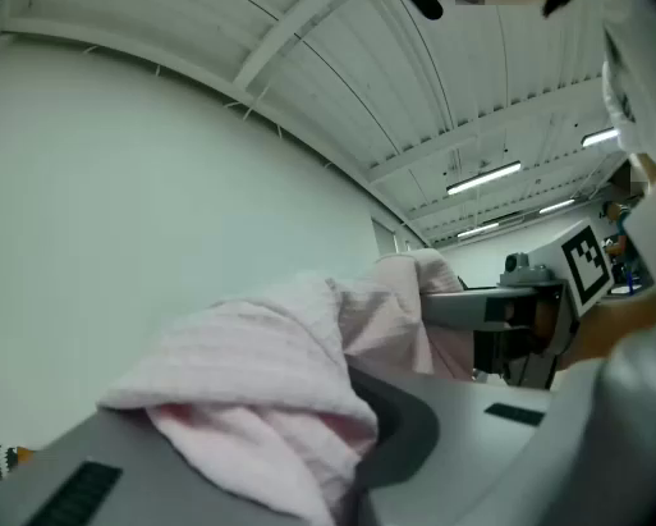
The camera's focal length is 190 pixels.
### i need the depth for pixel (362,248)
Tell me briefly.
Around 2.18 m.

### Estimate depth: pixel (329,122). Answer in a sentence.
Pixel (329,122) sits about 1.61 m away.

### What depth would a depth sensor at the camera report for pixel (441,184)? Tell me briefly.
2.92 m, roughly.

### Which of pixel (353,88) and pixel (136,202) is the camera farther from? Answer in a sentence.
My answer is pixel (353,88).

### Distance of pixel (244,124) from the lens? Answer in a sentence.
That's 1.21 m.

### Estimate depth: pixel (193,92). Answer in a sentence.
That's 0.88 m.

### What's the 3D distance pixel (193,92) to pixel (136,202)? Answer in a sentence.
That's roughly 0.99 m.

